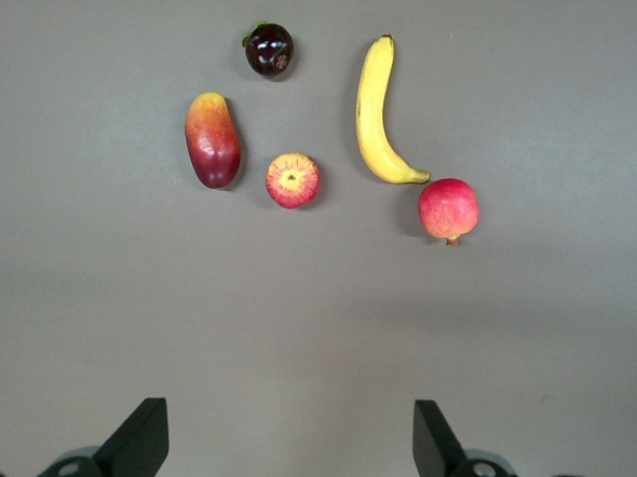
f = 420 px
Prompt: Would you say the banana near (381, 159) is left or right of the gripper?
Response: right

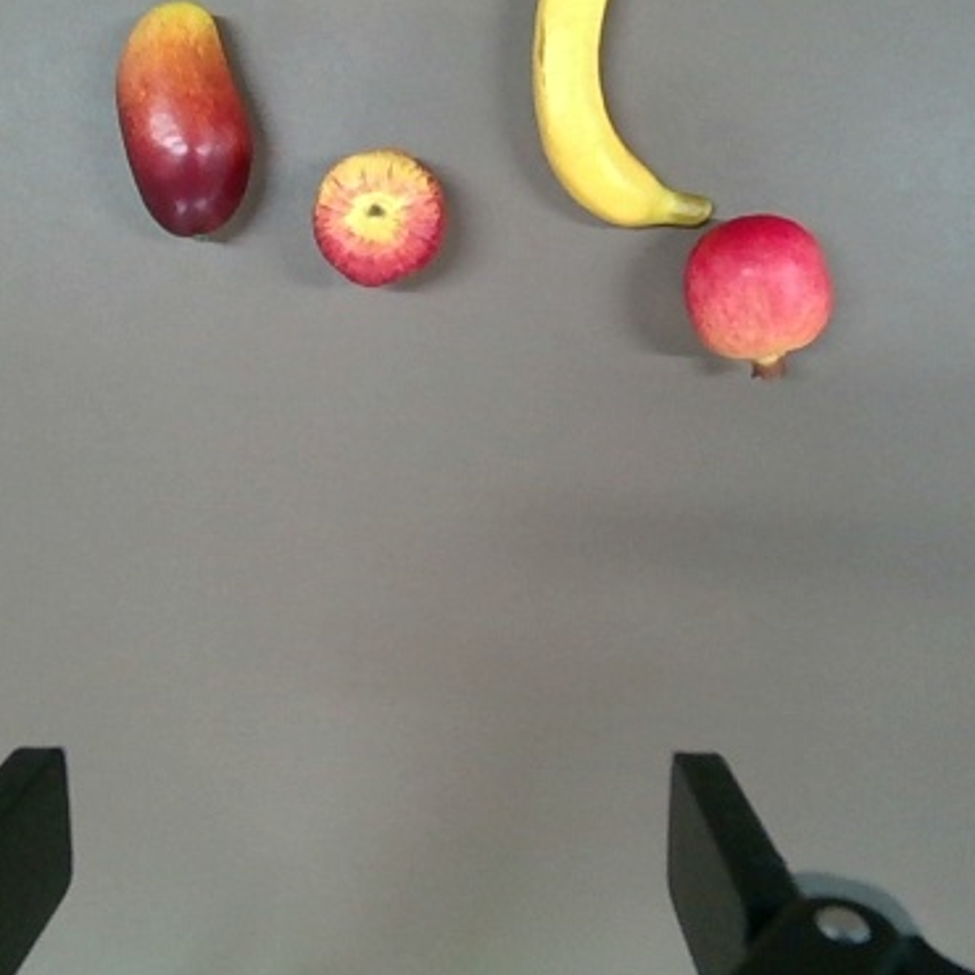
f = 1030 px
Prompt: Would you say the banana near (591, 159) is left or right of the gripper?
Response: right

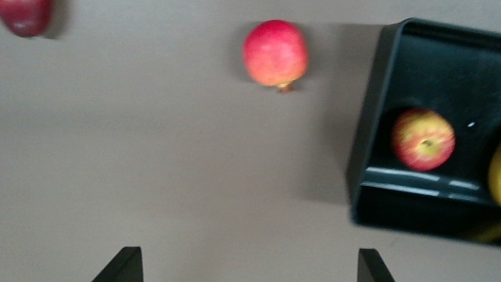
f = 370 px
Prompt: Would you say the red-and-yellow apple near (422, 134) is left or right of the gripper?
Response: right

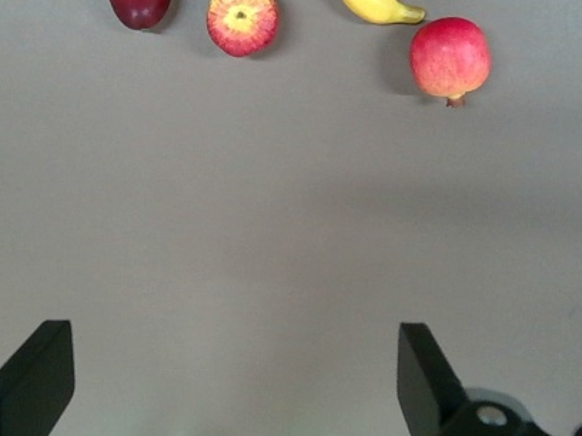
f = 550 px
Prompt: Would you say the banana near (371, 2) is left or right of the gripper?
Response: right

